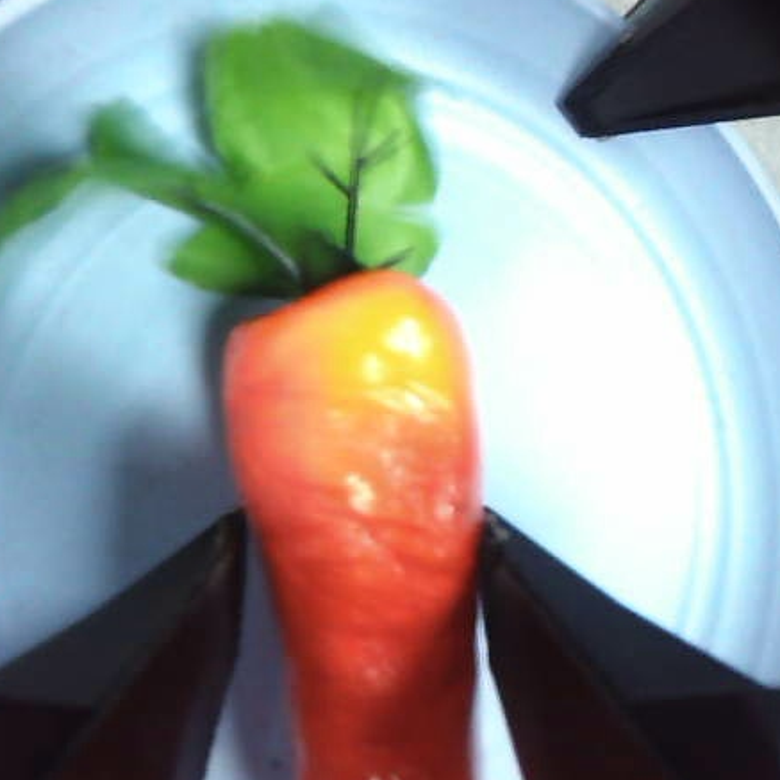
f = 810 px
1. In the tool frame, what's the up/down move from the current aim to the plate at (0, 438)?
Target offset 0.8 centimetres up.
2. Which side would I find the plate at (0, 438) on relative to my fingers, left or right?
left
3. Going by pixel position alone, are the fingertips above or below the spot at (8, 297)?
In the camera image, the fingertips are below the spot at (8, 297).
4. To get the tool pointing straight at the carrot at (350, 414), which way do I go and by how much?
Just 0.1 centimetres to the left and 2.5 centimetres up.
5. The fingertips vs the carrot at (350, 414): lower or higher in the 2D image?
In the 2D image, the fingertips appear lower than the carrot at (350, 414).
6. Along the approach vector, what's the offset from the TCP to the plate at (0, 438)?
Still 2.0 centimetres.
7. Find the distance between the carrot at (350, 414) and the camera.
Close to 11.6 centimetres.
